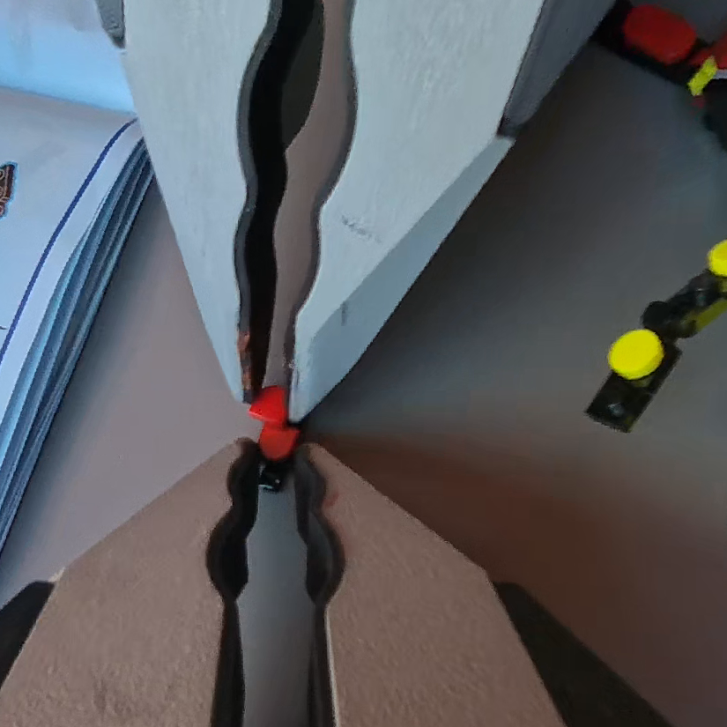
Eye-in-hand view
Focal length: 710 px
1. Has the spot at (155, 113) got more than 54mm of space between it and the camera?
yes
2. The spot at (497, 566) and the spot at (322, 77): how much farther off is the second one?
approx. 50mm
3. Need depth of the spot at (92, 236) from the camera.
approx. 164mm
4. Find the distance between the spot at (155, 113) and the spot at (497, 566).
approx. 103mm
